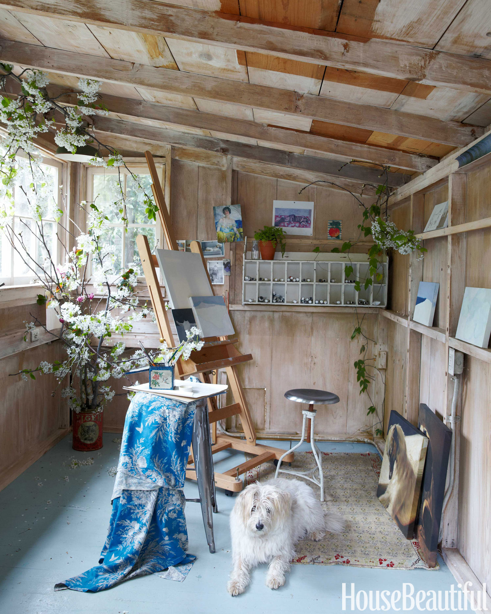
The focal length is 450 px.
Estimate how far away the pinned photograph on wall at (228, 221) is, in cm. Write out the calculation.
Edges: (226, 205), (230, 242)
Actual size across the line of sight ≈ 31.8 cm
Size in the image = √((230 - 226)² + (242 - 205)²) = 37 px
Depth = focal length · actual size / size in the image = 450 · 31.8 / 37 = 386.8 cm
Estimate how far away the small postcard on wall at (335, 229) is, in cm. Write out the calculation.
Edges: (334, 220), (334, 238)
Actual size across the line of sight ≈ 16.3 cm
Size in the image = 238 - 220 = 18 px
Depth = focal length · actual size / size in the image = 450 · 16.3 / 18 = 407.5 cm
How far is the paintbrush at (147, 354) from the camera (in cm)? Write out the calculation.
Edges: (139, 341), (153, 366)
Actual size across the line of sight ≈ 16.2 cm
Size in the image = √((153 - 139)² + (366 - 341)²) = 29 px
Depth = focal length · actual size / size in the image = 450 · 16.2 / 29 = 251.4 cm
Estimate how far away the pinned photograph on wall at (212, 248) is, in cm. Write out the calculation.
Edges: (201, 248), (224, 248)
Actual size across the line of sight ≈ 19.7 cm
Size in the image = 224 - 201 = 23 px
Depth = focal length · actual size / size in the image = 450 · 19.7 / 23 = 385.4 cm
